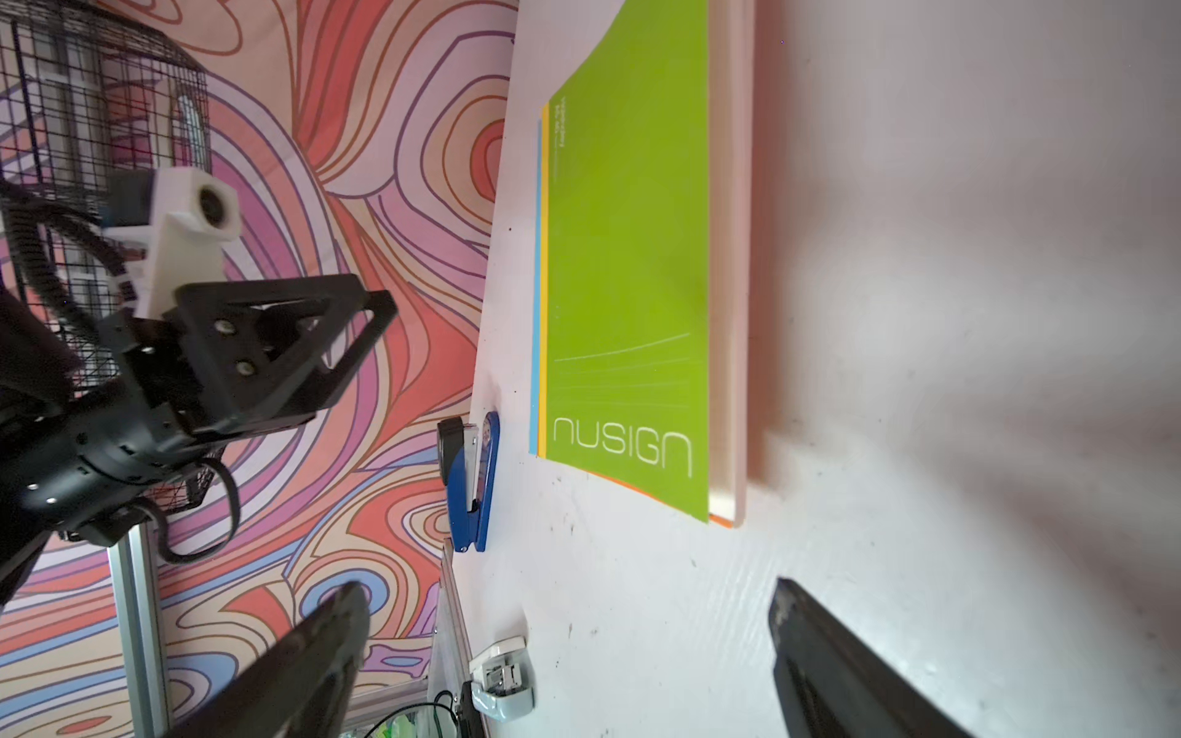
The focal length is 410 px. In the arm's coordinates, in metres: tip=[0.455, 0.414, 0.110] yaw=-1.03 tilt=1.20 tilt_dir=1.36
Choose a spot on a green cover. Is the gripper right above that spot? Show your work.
Green cover: at (620, 375)
Spot straight below the gripper: (813, 568)
Gap right in the image: about -0.062 m
Gap up in the image: about 0.068 m
Image right, in the arm's axes = (cos(yaw), sin(yaw)) = (cos(-1.03), sin(-1.03)) = (0.515, -0.857)
Image up, in the arm's axes = (-sin(yaw), cos(yaw)) = (0.857, 0.515)
Move = gap right * image right + gap up * image up = -0.062 * (0.515, -0.857) + 0.068 * (0.857, 0.515) = (0.026, 0.088) m
New position = tip + move = (0.455, 0.414) + (0.026, 0.088) = (0.481, 0.502) m
Distance to move = sqrt(0.026^2 + 0.088^2) = 0.092 m
Lined up (within 0.02 m)? 0.092 >= 0.02, so no
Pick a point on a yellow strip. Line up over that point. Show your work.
Yellow strip: at (543, 305)
Spot straight below the gripper: (813, 568)
Gap right in the image: about -0.146 m
Gap up in the image: about 0.127 m
Image right, in the arm's axes = (cos(yaw), sin(yaw)) = (cos(-1.03), sin(-1.03)) = (0.515, -0.857)
Image up, in the arm's axes = (-sin(yaw), cos(yaw)) = (0.857, 0.515)
Move = gap right * image right + gap up * image up = -0.146 * (0.515, -0.857) + 0.127 * (0.857, 0.515) = (0.034, 0.191) m
New position = tip + move = (0.455, 0.414) + (0.034, 0.191) = (0.489, 0.605) m
Distance to move = sqrt(0.034^2 + 0.191^2) = 0.194 m
Lined up before the move (within 0.02 m)? 0.194 >= 0.02, so no
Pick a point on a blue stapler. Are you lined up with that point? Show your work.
Blue stapler: at (469, 488)
Spot straight below the gripper: (813, 568)
Gap right in the image: about -0.375 m
Gap up in the image: about 0.011 m
Image right, in the arm's axes = (cos(yaw), sin(yaw)) = (cos(-1.03), sin(-1.03)) = (0.515, -0.857)
Image up, in the arm's axes = (-sin(yaw), cos(yaw)) = (0.857, 0.515)
Move = gap right * image right + gap up * image up = -0.375 * (0.515, -0.857) + 0.011 * (0.857, 0.515) = (-0.184, 0.327) m
New position = tip + move = (0.455, 0.414) + (-0.184, 0.327) = (0.271, 0.741) m
Distance to move = sqrt((-0.184)^2 + 0.327^2) = 0.375 m
Lined up (within 0.02 m)? 0.375 >= 0.02, so no
